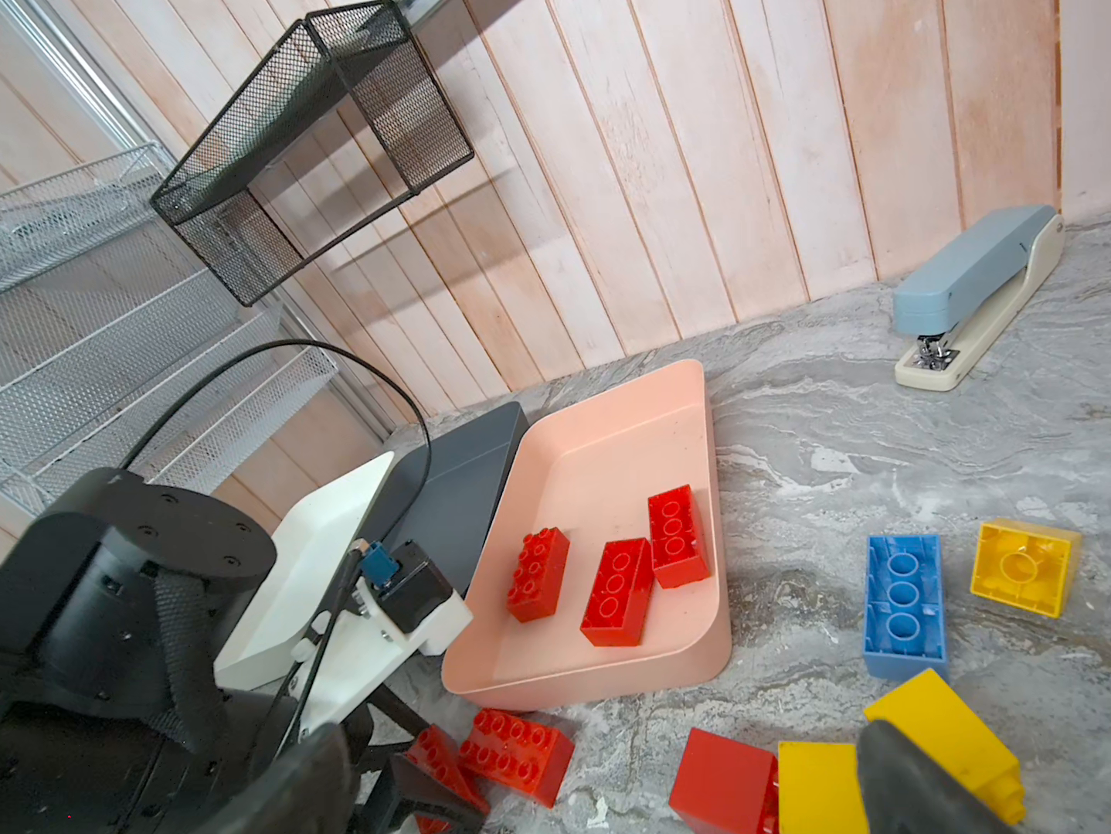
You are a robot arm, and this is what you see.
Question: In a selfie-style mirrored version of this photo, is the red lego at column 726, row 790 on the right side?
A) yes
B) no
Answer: B

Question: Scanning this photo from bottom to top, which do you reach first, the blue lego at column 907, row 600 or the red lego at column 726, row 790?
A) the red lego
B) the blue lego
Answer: A

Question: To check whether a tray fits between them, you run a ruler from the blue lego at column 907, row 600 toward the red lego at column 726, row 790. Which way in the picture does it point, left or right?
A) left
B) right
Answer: A

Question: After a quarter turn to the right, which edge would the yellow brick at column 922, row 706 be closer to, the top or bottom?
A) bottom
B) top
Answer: A

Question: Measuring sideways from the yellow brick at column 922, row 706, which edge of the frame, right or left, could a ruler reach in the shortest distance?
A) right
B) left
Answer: A

